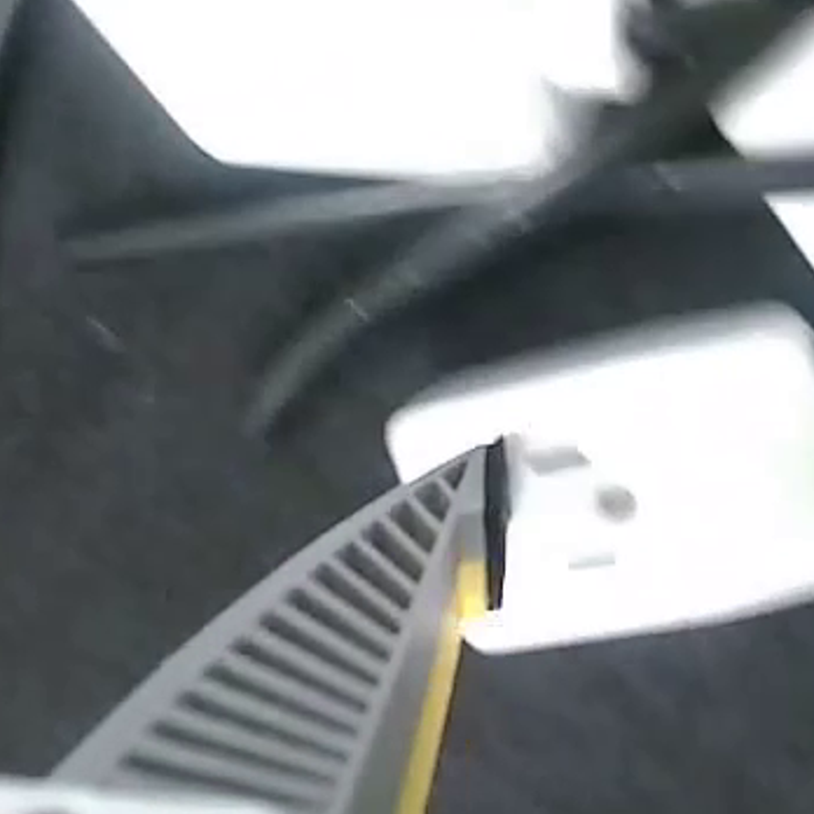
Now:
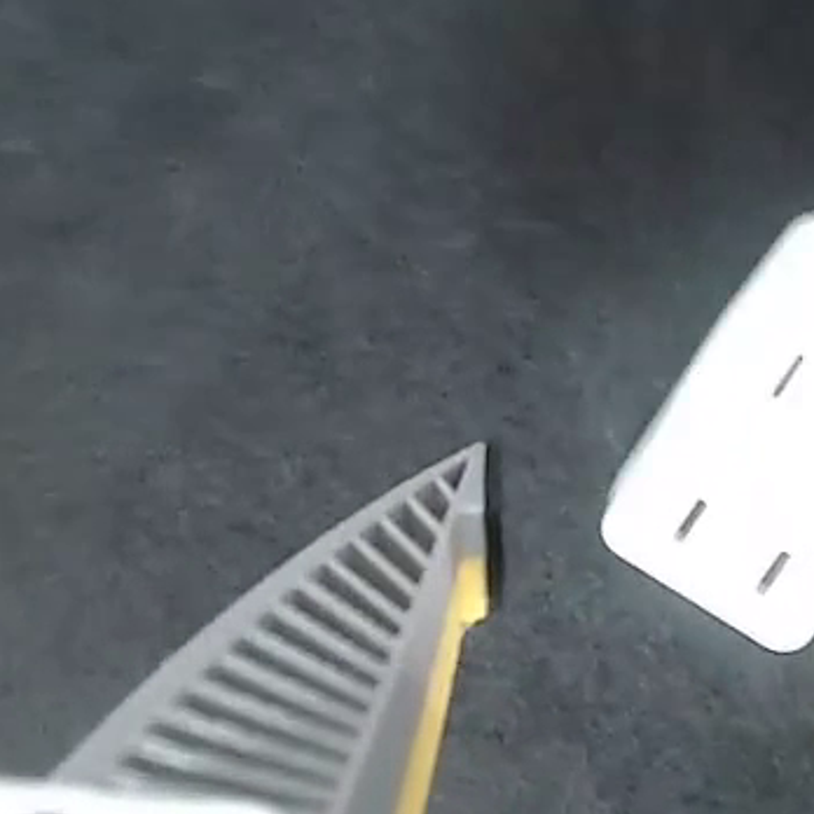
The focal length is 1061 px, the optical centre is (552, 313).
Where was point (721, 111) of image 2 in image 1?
hidden
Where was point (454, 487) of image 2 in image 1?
on the gripper
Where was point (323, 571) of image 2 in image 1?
on the gripper
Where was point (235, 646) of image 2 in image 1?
on the gripper
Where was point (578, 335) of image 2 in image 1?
hidden
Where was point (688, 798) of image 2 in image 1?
out of view
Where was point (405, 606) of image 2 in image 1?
on the gripper
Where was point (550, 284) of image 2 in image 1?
hidden
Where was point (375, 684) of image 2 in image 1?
on the gripper
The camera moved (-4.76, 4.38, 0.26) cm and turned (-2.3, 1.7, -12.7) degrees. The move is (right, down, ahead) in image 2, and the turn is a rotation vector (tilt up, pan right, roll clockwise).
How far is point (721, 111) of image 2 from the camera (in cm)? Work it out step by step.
In image 1: hidden, so can't triangulate
Estimated depth ≈ 13.9 cm
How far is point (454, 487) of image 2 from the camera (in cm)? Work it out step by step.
In image 1: it moves with the camera, so can't triangulate
Estimated depth ≈ 12.0 cm
